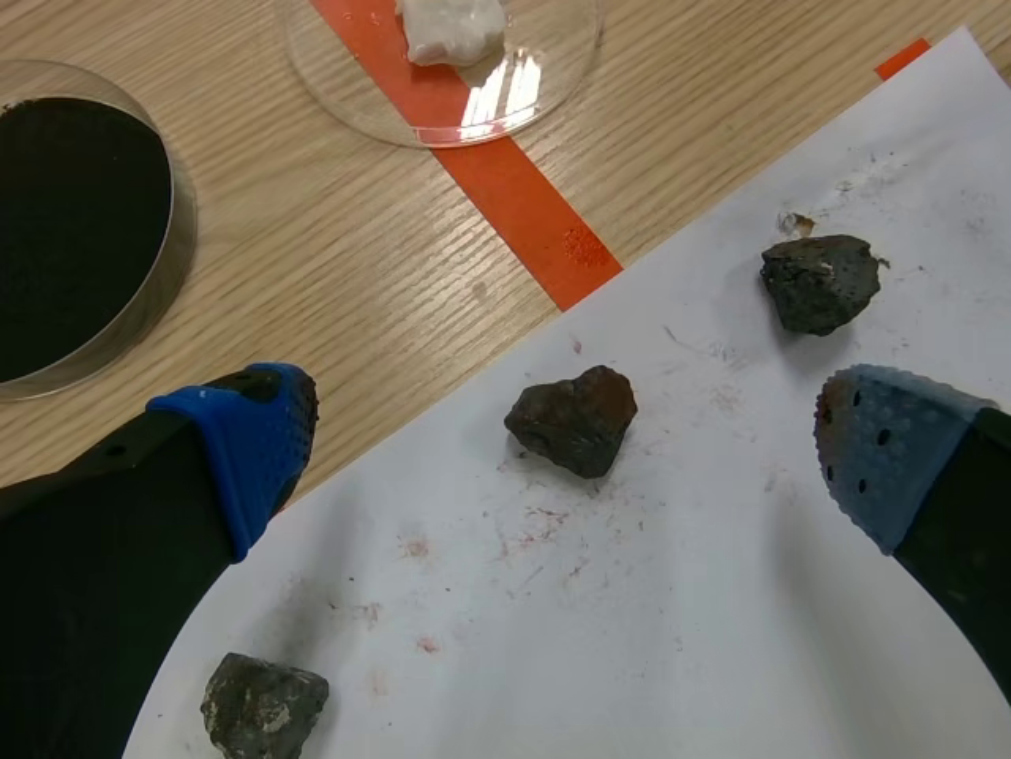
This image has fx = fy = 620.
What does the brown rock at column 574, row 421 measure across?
2.3 centimetres

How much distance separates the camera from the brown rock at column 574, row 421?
13.0 centimetres

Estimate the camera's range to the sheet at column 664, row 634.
13.7 centimetres

